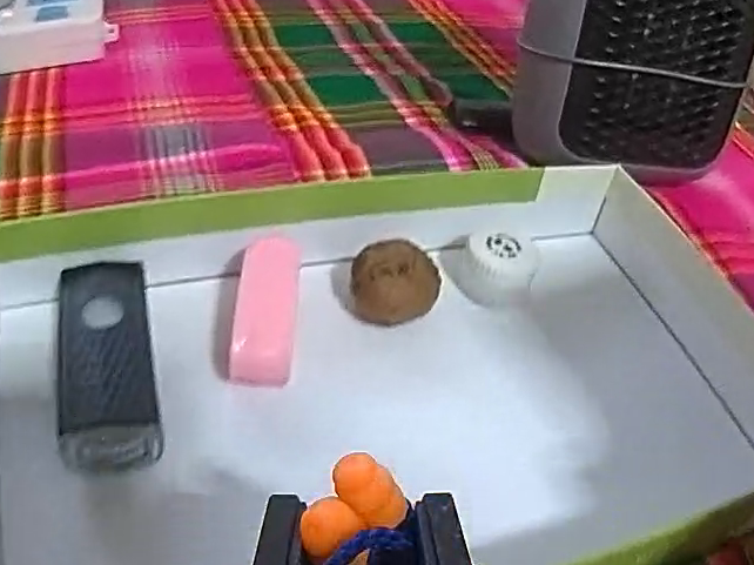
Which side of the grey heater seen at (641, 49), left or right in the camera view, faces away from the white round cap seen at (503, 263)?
right
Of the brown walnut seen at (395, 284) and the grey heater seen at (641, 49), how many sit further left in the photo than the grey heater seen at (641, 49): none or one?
one
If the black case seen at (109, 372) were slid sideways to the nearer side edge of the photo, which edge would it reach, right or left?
left
